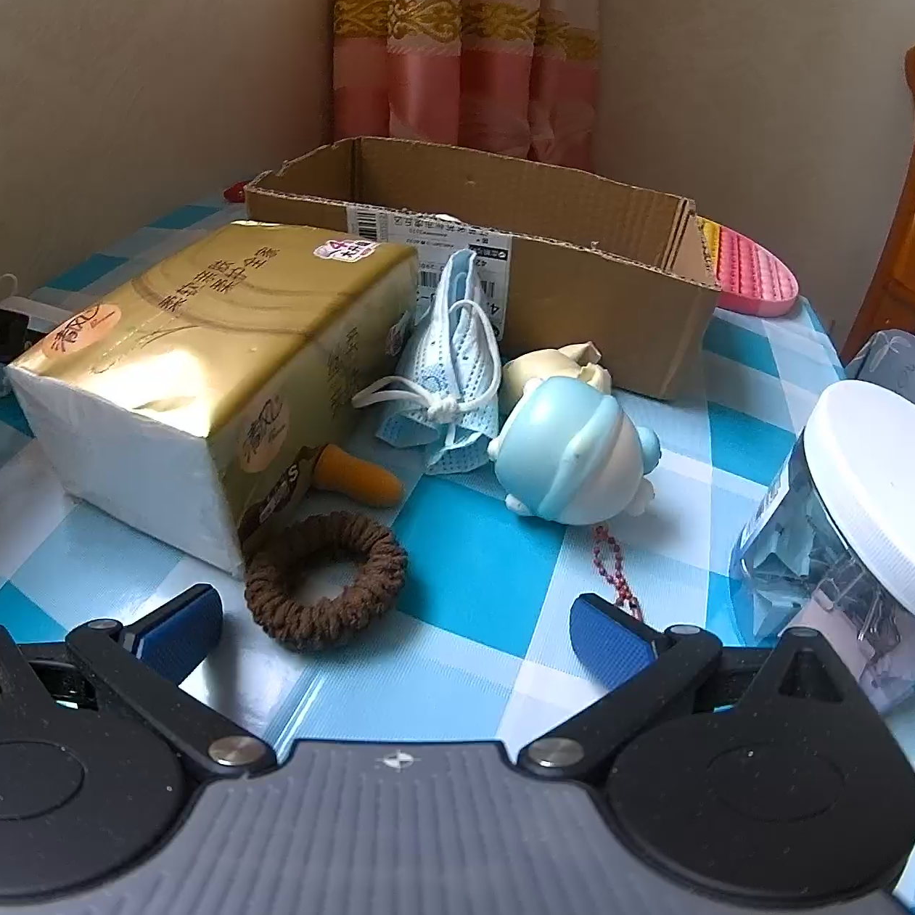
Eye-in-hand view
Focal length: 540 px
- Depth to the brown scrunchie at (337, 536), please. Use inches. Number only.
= 6
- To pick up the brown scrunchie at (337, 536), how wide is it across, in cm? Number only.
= 5
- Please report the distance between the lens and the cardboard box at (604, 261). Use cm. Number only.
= 19
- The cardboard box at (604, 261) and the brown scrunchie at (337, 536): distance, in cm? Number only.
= 15
